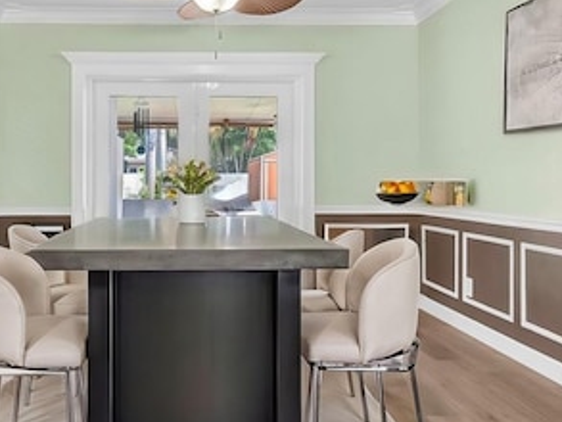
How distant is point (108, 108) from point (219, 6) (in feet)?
8.41

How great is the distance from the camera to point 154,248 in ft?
6.58

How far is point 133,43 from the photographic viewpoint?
5.58m

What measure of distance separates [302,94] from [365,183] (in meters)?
0.96

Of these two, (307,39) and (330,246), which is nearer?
(330,246)

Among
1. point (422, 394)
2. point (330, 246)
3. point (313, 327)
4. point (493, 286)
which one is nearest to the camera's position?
point (330, 246)

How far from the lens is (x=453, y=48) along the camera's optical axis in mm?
5190

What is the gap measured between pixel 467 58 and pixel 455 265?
1.52 m

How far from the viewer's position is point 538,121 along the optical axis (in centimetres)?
393

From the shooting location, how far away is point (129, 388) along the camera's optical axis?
2.31 metres

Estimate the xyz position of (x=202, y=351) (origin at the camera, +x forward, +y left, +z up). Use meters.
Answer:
(2.31, 0.28, -0.50)

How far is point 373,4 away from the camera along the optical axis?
5.63m

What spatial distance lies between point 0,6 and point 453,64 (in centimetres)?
370

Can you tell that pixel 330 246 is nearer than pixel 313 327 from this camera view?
Yes

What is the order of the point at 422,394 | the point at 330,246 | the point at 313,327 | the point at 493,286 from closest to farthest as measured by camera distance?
the point at 330,246 < the point at 313,327 < the point at 422,394 < the point at 493,286

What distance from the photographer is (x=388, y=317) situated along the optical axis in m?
2.32

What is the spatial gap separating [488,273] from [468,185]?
0.73 meters

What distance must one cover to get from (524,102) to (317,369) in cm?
249

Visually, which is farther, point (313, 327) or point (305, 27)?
point (305, 27)

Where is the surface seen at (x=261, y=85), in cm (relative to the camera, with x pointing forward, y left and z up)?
(588, 19, 113)

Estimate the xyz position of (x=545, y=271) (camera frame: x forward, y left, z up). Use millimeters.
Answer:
(3830, -1433, -327)

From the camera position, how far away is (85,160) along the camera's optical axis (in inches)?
219

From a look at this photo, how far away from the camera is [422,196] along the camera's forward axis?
19.1 feet
